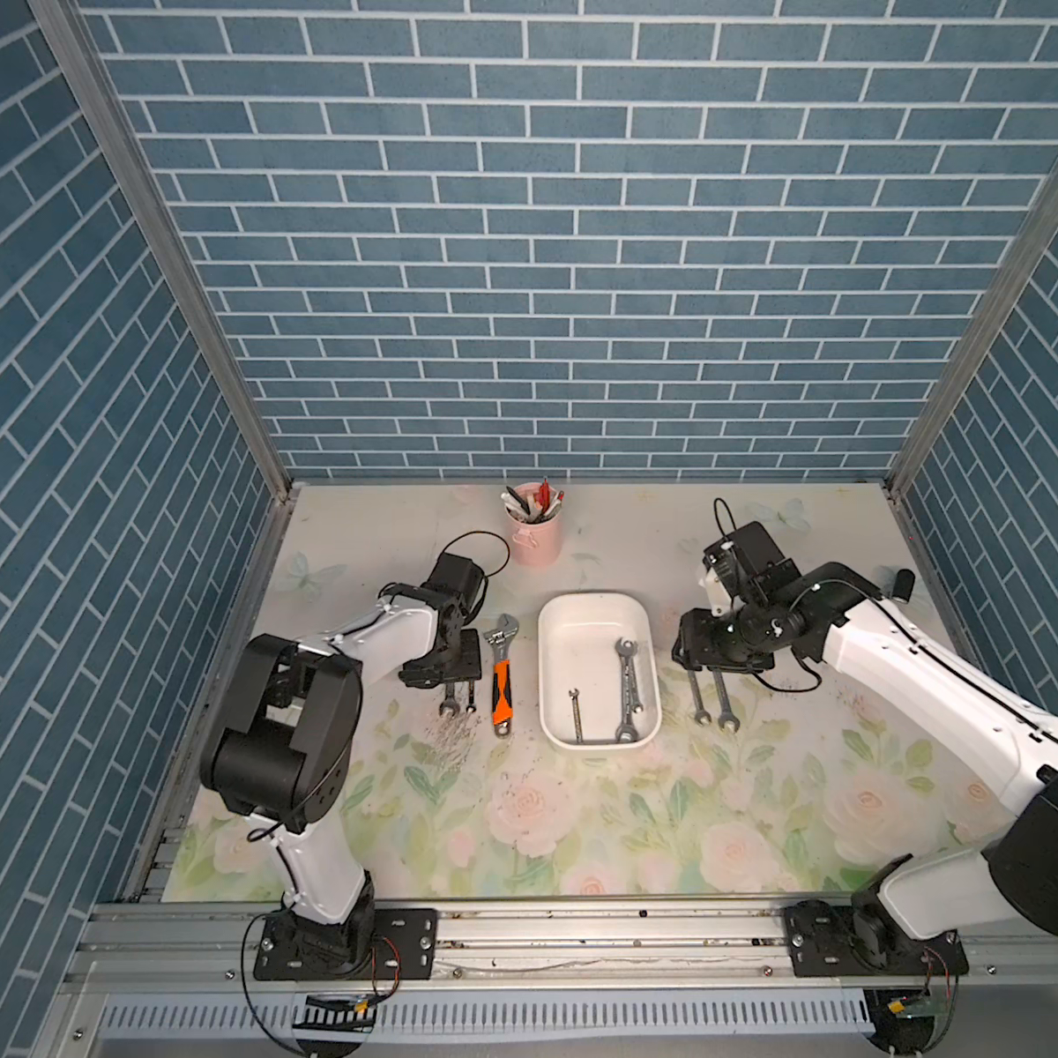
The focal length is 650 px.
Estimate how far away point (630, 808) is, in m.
0.855
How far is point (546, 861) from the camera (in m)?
0.812
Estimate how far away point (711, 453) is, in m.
1.221
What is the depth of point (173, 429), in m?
0.941
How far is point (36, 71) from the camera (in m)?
0.701
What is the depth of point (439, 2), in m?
0.713
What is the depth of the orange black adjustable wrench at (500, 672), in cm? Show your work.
Edge pixels: (497, 731), (503, 613)
True size ≈ 18.6 cm
Apparent size = √((503 − 497)² + (731 − 613)²) = 118 px
Distance = focal length × true size ÷ apparent size = 650 × 18.6 ÷ 118 = 102.5 cm
